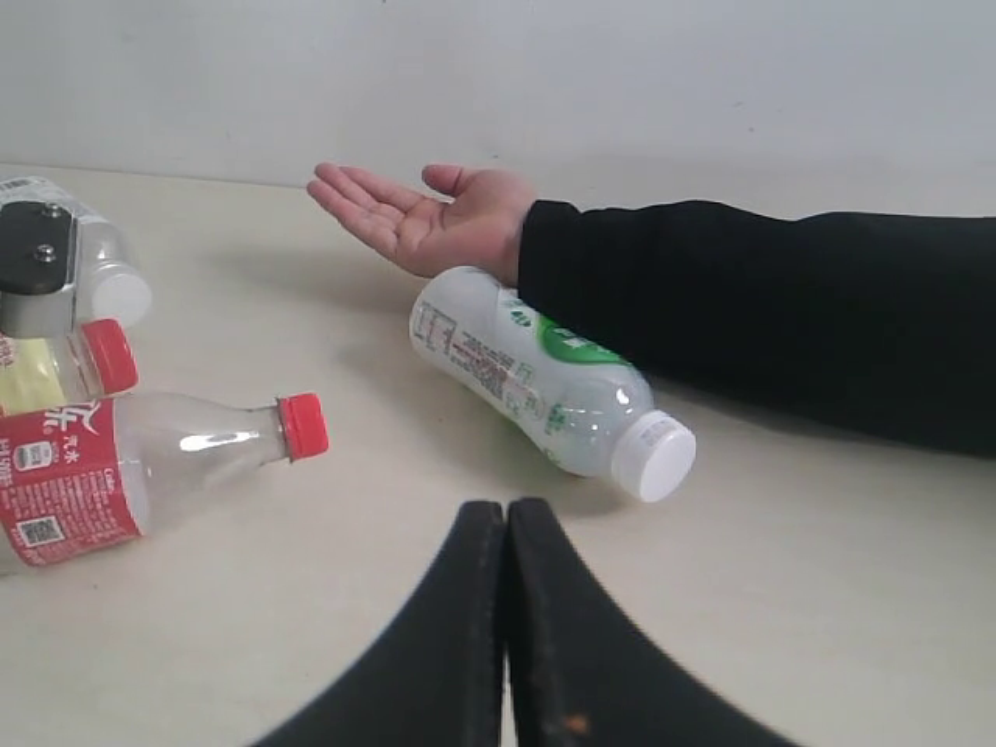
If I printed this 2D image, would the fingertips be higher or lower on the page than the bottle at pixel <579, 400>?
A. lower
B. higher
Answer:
A. lower
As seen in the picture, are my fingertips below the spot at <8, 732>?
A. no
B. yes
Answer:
A. no
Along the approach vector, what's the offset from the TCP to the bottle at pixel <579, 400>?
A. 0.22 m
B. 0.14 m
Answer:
A. 0.22 m
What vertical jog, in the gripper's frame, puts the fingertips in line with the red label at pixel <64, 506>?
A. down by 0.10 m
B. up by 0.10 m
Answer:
A. down by 0.10 m
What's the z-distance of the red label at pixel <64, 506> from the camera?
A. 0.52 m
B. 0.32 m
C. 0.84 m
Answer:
B. 0.32 m
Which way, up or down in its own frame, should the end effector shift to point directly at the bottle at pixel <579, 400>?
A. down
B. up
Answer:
A. down
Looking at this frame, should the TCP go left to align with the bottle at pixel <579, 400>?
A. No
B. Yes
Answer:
A. No
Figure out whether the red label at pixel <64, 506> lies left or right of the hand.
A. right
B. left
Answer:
B. left
